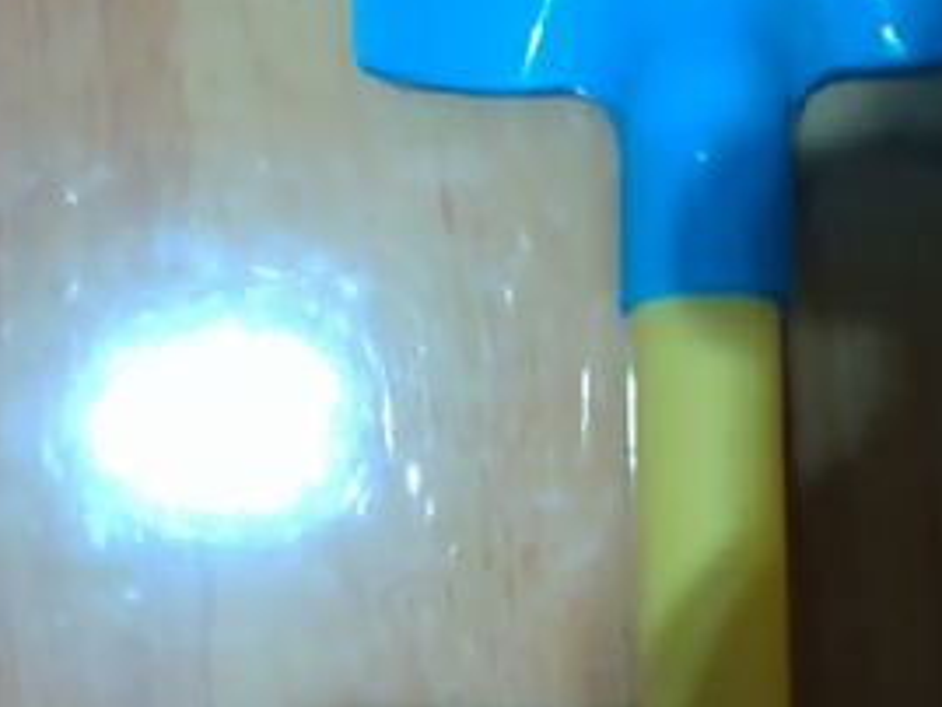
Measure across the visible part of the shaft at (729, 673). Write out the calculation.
Physical size ≈ 1.7 cm
Edges: (637, 675), (788, 672)
Apparent size = √((788 - 637)² + (675 - 672)²) = 151 px
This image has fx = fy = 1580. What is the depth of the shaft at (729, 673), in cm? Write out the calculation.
Distance from the camera = focal length · physical size / apparent size = 1580 · 1.7 / 151 = 17.8 cm
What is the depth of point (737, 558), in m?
0.182
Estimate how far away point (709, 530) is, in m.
0.182
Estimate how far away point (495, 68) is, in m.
0.209
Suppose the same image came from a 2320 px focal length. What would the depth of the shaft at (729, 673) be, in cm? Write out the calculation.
Distance from the camera = focal length · physical size / apparent size = 2320 · 1.7 / 151 = 26.1 cm
